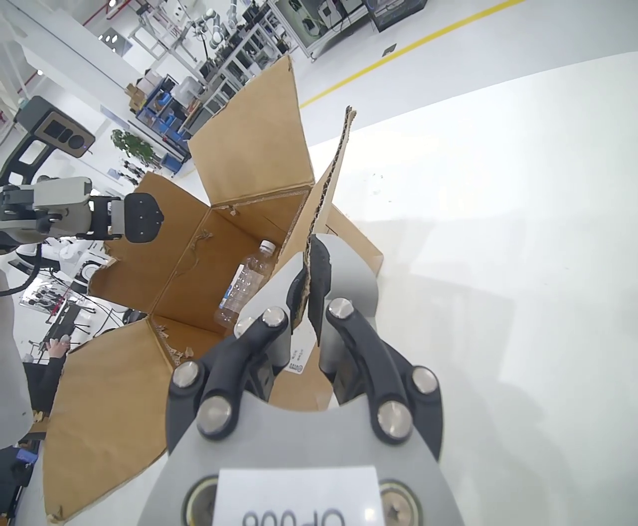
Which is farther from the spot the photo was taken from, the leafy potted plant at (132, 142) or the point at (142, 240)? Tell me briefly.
The leafy potted plant at (132, 142) is the more distant one.

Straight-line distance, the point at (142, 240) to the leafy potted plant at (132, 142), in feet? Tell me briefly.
Estimated: 21.5 ft.

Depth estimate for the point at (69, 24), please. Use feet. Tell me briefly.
I'd say 11.4 ft.

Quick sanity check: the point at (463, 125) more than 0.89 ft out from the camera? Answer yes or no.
Yes.

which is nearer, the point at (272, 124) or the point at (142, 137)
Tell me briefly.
The point at (272, 124), by the look of it.

